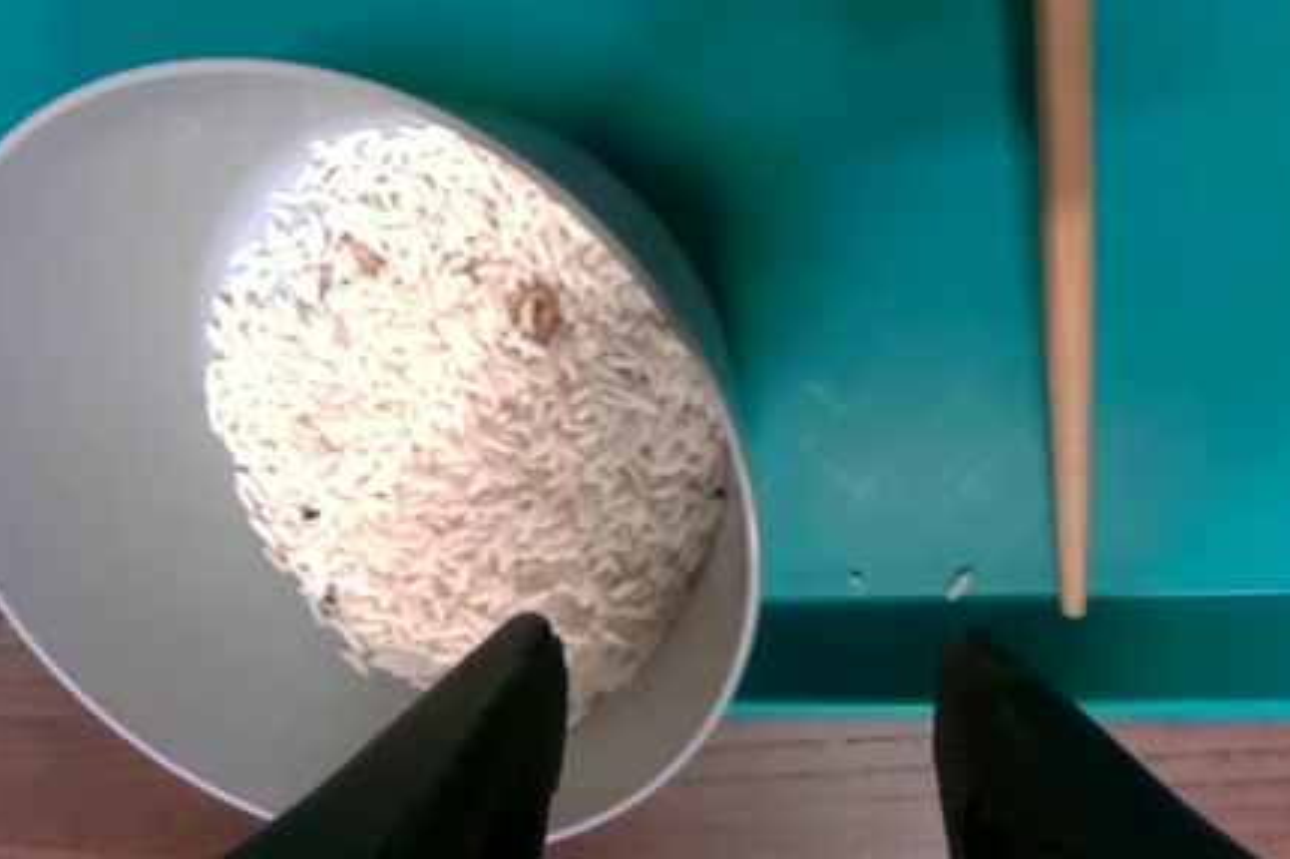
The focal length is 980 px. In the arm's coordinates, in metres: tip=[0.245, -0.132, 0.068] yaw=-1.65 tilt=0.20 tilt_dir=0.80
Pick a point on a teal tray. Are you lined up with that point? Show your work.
Teal tray: at (839, 55)
Spot straight below the gripper: (815, 388)
Error right in the picture ≈ 0.002 m
Error up in the picture ≈ 0.054 m
Picture right, in the arm's axes = (cos(yaw), sin(yaw)) = (cos(-1.65), sin(-1.65)) = (-0.079, -0.997)
Picture up, in the arm's axes = (-sin(yaw), cos(yaw)) = (0.997, -0.079)
Move = error right × picture right + error up × picture up = 0.002 × (-0.079, -0.997) + 0.054 × (0.997, -0.079) = (0.054, -0.006) m
Target = tip + move = (0.245, -0.132) + (0.054, -0.006) = (0.299, -0.138) m
Length of the move = √(0.054² + (-0.006)²) = 0.054 m
Lined up (within 0.02 m)? 0.054 ≥ 0.02, so no
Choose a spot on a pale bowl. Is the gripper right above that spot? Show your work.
Pale bowl: at (67, 381)
Spot straight below the gripper: (815, 388)
Error right in the picture ≈ -0.113 m
Error up in the picture ≈ 0.005 m
Picture right, in the arm's axes = (cos(yaw), sin(yaw)) = (cos(-1.65), sin(-1.65)) = (-0.079, -0.997)
Picture up, in the arm's axes = (-sin(yaw), cos(yaw)) = (0.997, -0.079)
Move = error right × picture right + error up × picture up = -0.113 × (-0.079, -0.997) + 0.005 × (0.997, -0.079) = (0.014, 0.112) m
Target = tip + move = (0.245, -0.132) + (0.014, 0.112) = (0.259, -0.020) m
Length of the move = √(0.014² + 0.112²) = 0.113 m
Lined up (within 0.02 m)? 0.113 ≥ 0.02, so no
